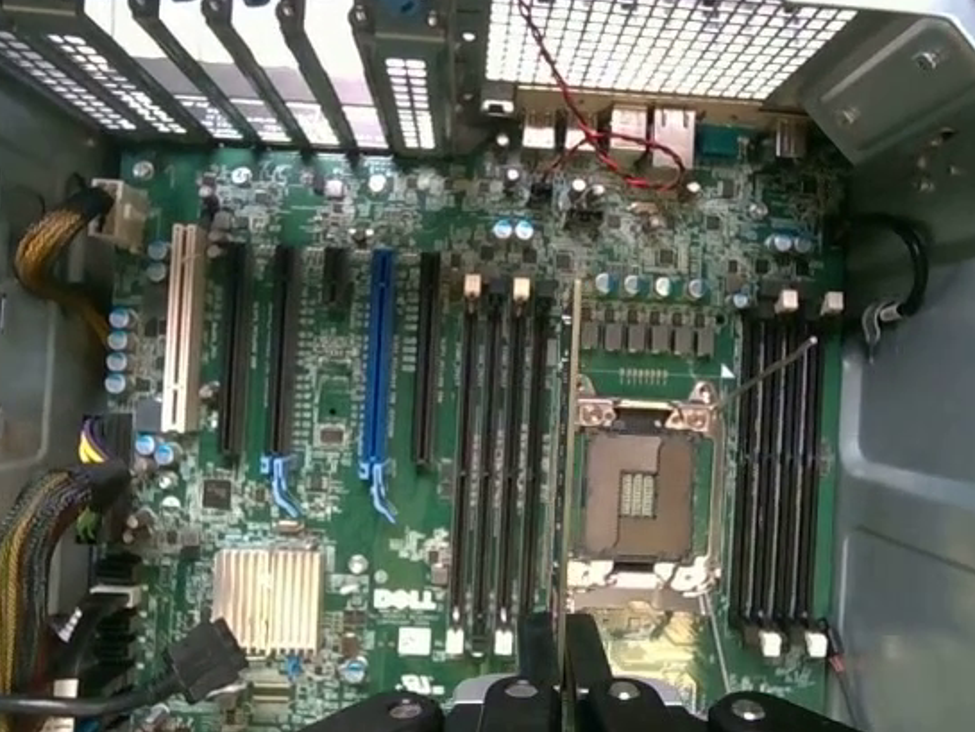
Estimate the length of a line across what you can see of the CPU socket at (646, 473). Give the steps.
True span ≈ 8.7 cm
Edges: (641, 599), (650, 401)
Span in pixels = √((650 - 641)² + (599 - 401)²) = 198 px
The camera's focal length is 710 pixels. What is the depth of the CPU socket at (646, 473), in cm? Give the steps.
Distance = focal length · true span / span in pixels = 710 · 8.7 / 198 = 31.2 cm
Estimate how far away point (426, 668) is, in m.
0.31
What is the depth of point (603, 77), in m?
0.27
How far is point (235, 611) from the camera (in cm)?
29.5
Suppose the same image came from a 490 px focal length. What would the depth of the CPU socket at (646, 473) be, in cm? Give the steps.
Distance = focal length · true span / span in pixels = 490 · 8.7 / 198 = 21.5 cm
